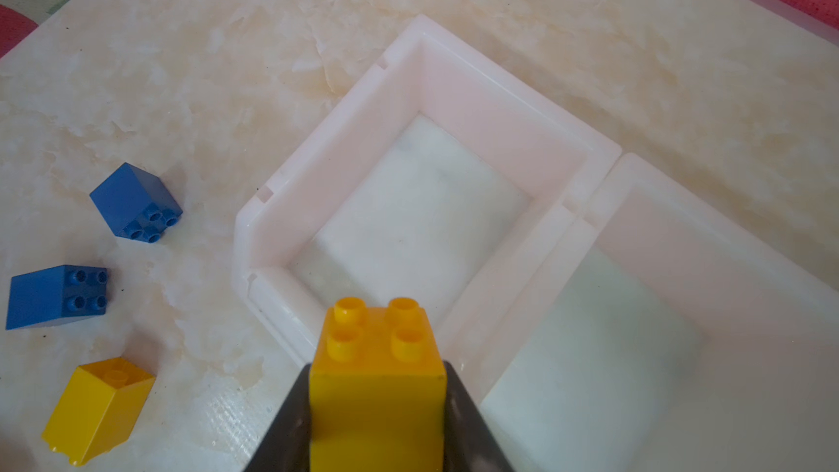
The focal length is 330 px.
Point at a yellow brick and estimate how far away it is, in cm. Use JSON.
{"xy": [378, 370], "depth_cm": 7.7}
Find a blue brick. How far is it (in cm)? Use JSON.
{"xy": [133, 201], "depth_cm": 22.3}
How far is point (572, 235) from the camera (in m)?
0.142
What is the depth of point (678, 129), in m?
0.228
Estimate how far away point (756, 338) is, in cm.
16.4
